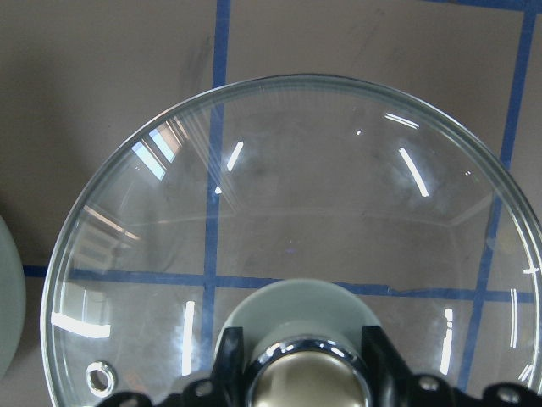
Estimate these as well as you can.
What is the true 3D distance from pixel <261, 334> to pixel <233, 278> (cm)? Leave out the unit. -> 18.2
What is the true 3D distance from pixel <461, 91> to pixel <511, 97> (cm)? Leave out the unit. -> 4.2
What is the true 3D distance from pixel <295, 375> to pixel <422, 348> (cm)? Leave out the unit. -> 26.9
